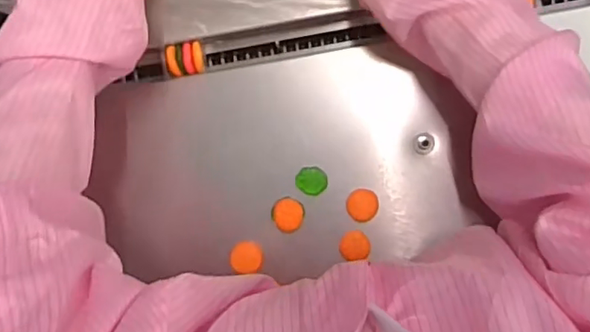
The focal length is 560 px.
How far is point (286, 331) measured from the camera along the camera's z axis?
0.322 meters

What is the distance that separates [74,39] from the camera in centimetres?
40.0

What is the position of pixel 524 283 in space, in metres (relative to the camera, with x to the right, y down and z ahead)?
(0.122, 0.061, 0.293)

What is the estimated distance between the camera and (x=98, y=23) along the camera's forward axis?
0.407 meters

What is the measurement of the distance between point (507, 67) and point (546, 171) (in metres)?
0.075

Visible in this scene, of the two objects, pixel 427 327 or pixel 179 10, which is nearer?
pixel 427 327

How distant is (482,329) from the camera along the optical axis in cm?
28.5

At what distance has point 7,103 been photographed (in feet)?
1.238

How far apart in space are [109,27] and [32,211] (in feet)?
0.477

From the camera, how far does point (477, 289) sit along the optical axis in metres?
0.302

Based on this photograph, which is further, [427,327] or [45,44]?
[45,44]

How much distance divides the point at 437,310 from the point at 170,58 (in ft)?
1.085

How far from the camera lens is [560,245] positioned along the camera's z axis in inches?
11.97

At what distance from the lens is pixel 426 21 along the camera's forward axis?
0.408m

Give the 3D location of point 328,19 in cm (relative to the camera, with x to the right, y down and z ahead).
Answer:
(3.2, -13.9, 51.3)

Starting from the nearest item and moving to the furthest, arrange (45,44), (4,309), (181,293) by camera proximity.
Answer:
(4,309), (181,293), (45,44)

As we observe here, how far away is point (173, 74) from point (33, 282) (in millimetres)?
251

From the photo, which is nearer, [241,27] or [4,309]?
[4,309]

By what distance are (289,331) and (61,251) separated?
140mm

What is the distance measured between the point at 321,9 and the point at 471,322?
32.0cm

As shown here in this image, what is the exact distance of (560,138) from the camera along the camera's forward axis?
1.149 ft

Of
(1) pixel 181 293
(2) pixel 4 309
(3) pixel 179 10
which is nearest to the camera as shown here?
(2) pixel 4 309

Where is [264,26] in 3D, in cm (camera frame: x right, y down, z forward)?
(-2.8, -13.4, 52.4)
